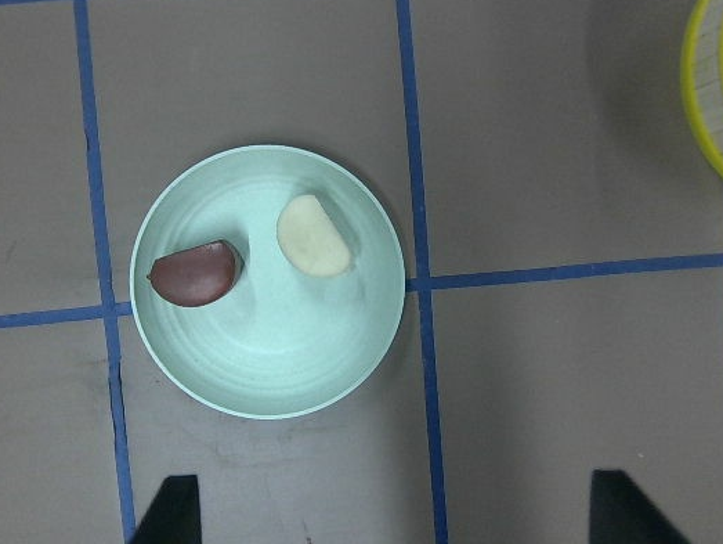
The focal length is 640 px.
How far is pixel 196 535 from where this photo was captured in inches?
5.72

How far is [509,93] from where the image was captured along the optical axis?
1.606 ft

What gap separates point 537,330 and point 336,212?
7.11 inches

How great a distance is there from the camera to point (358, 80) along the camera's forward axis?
0.484 m

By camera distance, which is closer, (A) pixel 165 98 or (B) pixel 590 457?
(A) pixel 165 98

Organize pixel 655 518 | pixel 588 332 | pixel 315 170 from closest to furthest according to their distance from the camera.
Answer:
pixel 655 518 < pixel 315 170 < pixel 588 332

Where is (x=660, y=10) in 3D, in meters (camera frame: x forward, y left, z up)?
(0.489, -0.228, 0.200)

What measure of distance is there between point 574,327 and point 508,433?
0.098 metres

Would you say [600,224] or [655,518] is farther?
[600,224]

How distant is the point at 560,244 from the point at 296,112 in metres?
0.227

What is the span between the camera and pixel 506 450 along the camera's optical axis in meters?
0.509

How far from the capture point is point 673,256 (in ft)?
1.649

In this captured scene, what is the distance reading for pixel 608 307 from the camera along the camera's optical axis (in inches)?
19.83

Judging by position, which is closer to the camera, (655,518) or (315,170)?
(655,518)

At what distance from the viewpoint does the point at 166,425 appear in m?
0.496

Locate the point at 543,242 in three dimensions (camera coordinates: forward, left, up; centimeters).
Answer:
(49.8, -14.1, 2.3)

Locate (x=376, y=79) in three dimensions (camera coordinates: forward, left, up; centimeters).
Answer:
(48.5, -1.2, 14.7)

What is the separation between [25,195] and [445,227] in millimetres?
323

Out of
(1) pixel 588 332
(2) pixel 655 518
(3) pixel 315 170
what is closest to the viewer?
(2) pixel 655 518

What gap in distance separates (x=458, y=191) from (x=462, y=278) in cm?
6.7

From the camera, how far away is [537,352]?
504 mm

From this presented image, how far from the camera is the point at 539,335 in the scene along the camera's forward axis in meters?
0.503

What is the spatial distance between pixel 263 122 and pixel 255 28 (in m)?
0.071
